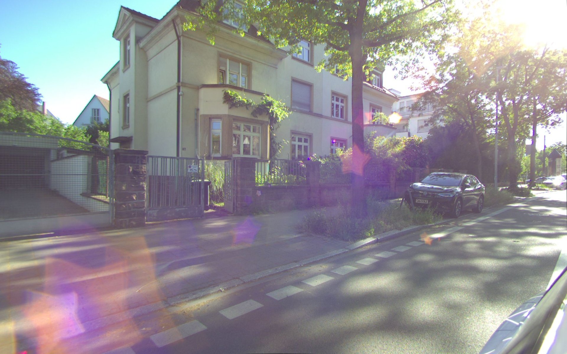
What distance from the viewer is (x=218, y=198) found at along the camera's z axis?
11890mm

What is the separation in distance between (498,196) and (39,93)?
52.2 metres

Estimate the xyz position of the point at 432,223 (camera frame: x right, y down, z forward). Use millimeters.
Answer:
(4693, 1483, 8983)

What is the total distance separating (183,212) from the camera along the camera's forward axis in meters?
8.14

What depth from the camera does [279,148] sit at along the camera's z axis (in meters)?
17.1

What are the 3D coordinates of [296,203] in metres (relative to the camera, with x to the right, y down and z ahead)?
(0.63, 1.08, 10.95)

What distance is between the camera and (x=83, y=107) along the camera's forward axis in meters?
52.8

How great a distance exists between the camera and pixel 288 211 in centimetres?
1013

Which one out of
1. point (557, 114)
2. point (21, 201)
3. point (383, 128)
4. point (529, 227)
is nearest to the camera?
point (529, 227)

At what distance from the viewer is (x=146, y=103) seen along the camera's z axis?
16.2 m

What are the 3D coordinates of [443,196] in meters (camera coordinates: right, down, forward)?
(5.90, 0.78, 10.56)

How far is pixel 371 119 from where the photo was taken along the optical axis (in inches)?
966

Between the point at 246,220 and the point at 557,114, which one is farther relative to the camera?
the point at 557,114

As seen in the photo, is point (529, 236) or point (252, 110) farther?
point (252, 110)

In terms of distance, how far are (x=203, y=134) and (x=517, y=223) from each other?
12184 mm

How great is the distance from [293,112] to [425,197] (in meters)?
9.54

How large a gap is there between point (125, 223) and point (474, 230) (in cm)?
909

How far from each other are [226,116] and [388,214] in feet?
26.9

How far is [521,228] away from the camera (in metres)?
8.37

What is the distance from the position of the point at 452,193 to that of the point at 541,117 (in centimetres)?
3191

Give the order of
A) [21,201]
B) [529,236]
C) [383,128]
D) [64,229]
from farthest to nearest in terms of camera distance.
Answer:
[383,128] → [21,201] → [529,236] → [64,229]

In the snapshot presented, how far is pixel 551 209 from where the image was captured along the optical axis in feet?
42.5
